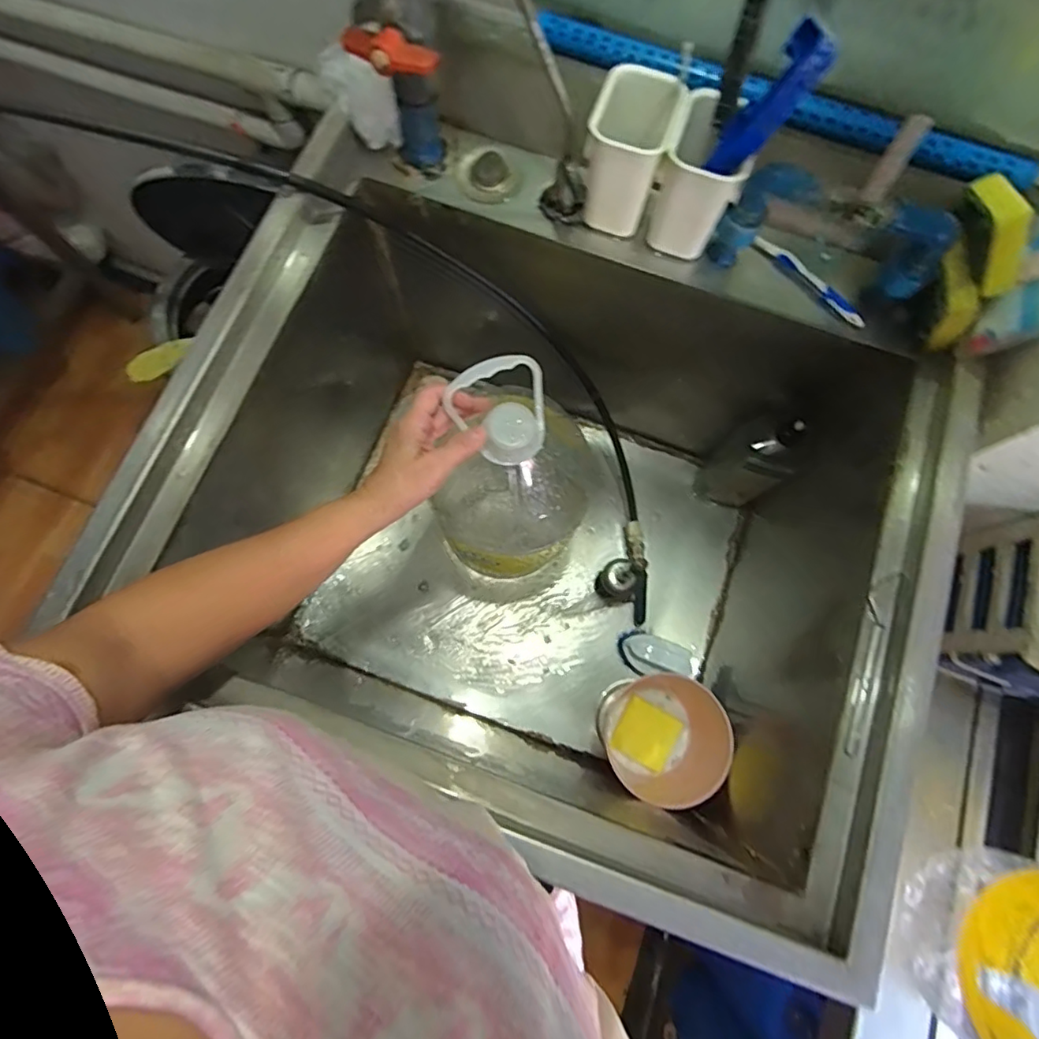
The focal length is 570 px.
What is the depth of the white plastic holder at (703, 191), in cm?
54.3
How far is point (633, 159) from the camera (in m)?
0.510
